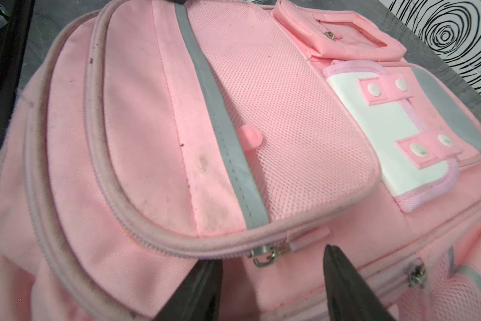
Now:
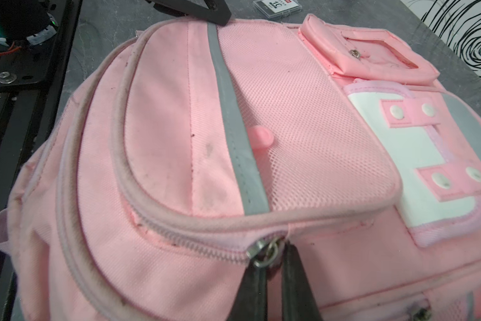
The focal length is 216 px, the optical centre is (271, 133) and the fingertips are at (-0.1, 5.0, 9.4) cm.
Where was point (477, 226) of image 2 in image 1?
[451, 186]
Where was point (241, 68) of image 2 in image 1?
[219, 56]
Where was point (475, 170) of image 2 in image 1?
[445, 136]
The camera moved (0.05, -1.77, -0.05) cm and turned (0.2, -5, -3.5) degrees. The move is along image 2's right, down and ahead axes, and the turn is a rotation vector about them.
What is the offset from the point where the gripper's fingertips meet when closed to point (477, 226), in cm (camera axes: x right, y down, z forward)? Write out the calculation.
In image 1: (451, 186)
Lens distortion: small, but non-square pixels can throw off triangulation
Depth by eye ≈ 14.6 cm
Right of the camera ≈ 14.1 cm
Down from the camera ≈ 5.9 cm
Offset = (right, down, depth) − fingertips = (14.1, 5.9, 14.6) − (-0.1, 5.0, 9.4) = (14.2, 0.9, 5.2) cm
Between the fingers? no
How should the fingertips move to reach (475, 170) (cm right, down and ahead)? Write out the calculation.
In image 1: (445, 136)
Lens distortion: small, but non-square pixels can throw off triangulation
Depth by eye ≈ 17.3 cm
Right of the camera ≈ 16.5 cm
Down from the camera ≈ 2.8 cm
Offset = (right, down, depth) − fingertips = (16.5, 2.8, 17.3) − (-0.1, 5.0, 9.4) = (16.6, -2.2, 7.9) cm
Between the fingers? no
